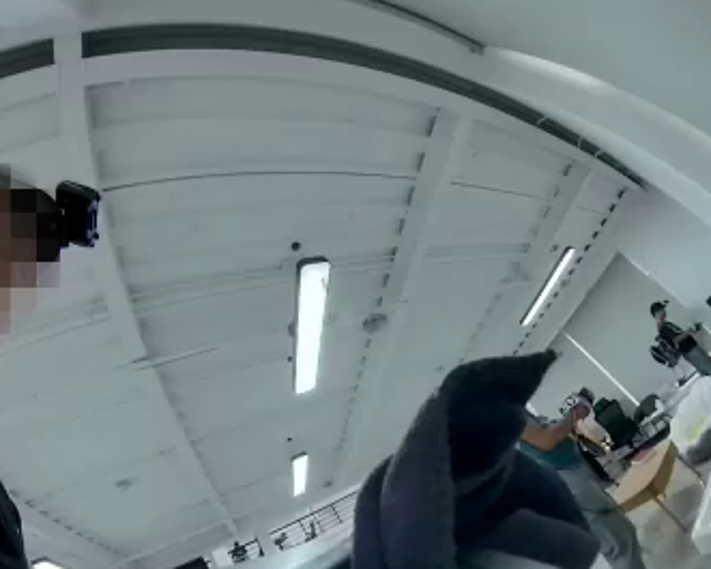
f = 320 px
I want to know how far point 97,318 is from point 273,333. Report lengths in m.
1.29 m.

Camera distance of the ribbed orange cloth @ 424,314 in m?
Ribbed orange cloth not found.

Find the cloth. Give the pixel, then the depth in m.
426,544, 0.06 m

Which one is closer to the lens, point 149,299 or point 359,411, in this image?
Point 149,299.

